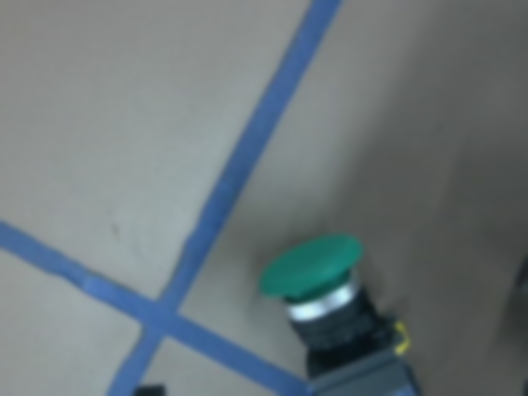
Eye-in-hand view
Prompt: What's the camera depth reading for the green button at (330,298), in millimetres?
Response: 195 mm.

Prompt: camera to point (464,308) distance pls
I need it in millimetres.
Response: 223 mm.

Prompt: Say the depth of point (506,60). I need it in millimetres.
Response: 209 mm.

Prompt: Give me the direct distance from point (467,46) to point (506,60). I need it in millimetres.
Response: 16 mm.

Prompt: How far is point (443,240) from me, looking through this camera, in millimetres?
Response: 220 mm.

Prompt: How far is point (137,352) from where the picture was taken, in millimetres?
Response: 234 mm.

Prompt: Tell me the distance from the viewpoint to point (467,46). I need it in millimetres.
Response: 209 mm.

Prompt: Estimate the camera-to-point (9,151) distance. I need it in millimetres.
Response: 228 mm.

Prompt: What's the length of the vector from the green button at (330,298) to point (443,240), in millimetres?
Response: 55 mm.

